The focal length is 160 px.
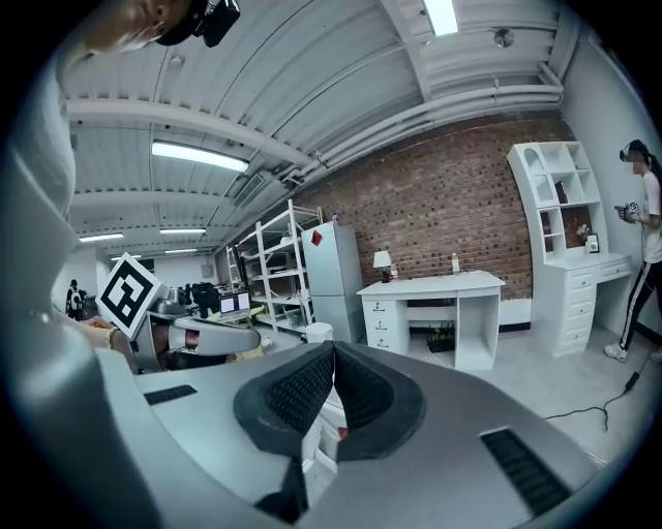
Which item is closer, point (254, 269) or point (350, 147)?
point (350, 147)

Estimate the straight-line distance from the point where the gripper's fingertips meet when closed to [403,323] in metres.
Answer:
1.629

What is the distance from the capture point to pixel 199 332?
0.401ft

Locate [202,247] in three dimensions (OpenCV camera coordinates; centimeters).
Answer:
(-517.2, -72.7, 497.4)

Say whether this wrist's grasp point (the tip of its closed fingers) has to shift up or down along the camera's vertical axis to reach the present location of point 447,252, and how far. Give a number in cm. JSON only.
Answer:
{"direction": "up", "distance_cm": 20.5}

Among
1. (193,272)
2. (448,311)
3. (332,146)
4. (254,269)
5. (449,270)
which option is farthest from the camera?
(193,272)

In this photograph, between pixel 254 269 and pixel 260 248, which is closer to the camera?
pixel 260 248

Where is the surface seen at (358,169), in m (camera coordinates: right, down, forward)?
(0.351, -1.427, 2.076)

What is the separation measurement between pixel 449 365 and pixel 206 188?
179.98 inches

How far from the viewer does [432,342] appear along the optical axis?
4.666 feet

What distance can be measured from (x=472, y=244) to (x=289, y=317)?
254.9 cm

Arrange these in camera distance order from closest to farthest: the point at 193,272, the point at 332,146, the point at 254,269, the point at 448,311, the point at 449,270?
the point at 448,311 < the point at 449,270 < the point at 332,146 < the point at 254,269 < the point at 193,272

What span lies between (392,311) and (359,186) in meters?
1.758

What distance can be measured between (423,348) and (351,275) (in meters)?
1.184

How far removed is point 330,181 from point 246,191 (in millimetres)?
1599

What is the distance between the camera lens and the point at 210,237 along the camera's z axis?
16.318 ft

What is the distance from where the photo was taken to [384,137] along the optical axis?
1.553m

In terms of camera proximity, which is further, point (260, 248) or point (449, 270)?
point (260, 248)

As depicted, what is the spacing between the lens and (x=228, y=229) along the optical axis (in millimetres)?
4813

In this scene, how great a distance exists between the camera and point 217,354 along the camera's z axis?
0.126 m

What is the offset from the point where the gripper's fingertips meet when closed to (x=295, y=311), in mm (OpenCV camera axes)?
(-572, 618, 2092)

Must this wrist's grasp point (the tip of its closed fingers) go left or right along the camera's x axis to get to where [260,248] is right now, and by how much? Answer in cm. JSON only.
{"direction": "left", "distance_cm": 131.2}

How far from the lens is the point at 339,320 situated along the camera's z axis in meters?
1.790

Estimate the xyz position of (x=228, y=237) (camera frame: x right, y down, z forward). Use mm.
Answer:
(-4015, -1091, 5139)

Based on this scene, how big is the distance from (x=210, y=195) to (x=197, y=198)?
1.142 feet

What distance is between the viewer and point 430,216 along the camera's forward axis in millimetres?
1600

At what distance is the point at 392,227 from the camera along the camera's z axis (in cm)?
189.7
